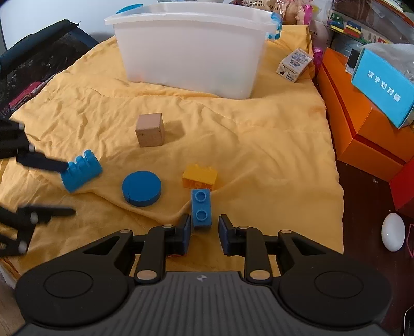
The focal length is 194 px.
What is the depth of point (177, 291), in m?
0.048
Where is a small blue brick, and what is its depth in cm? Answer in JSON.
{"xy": [201, 208], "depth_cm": 14.6}
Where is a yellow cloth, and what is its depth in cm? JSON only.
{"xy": [259, 135], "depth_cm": 23.6}
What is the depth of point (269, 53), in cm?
38.6
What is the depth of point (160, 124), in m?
0.211
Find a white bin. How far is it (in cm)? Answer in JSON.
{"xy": [191, 49], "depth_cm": 23.1}
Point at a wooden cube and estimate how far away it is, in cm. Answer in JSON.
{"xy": [150, 129], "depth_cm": 20.6}
